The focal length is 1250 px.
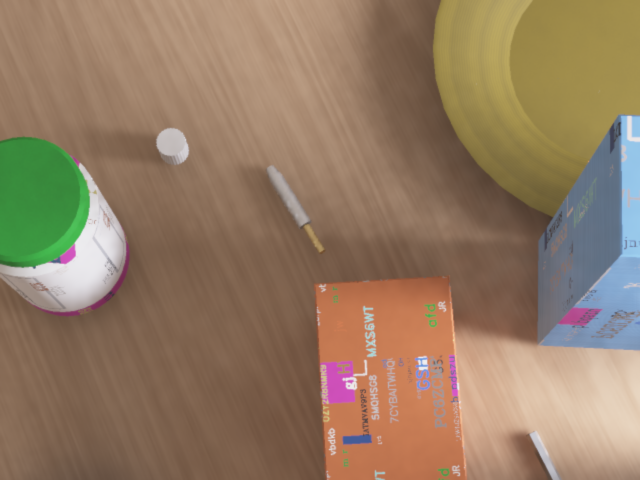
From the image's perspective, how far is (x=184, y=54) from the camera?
706mm

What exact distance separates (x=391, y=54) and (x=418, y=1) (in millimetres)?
36

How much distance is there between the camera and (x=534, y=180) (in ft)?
2.19

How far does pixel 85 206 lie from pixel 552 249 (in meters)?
0.23

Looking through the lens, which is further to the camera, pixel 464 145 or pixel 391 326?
pixel 464 145

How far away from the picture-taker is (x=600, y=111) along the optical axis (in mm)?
690

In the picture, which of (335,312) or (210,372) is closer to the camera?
(335,312)

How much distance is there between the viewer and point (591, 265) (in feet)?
1.73

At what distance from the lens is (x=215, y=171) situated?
688 mm

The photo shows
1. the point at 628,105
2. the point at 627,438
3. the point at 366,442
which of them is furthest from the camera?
the point at 628,105

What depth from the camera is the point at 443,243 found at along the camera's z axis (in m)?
0.68

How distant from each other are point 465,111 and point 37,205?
24.3 centimetres

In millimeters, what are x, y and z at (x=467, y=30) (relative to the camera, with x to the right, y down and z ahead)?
(82, -116, 692)

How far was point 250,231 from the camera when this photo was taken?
67.9cm

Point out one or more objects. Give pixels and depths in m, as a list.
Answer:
- cap [172,146]: 0.675 m
- jar [57,230]: 0.557 m

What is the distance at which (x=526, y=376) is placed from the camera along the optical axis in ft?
2.16

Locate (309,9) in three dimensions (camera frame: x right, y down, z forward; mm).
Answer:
(-6, -131, 712)

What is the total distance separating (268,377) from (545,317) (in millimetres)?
148
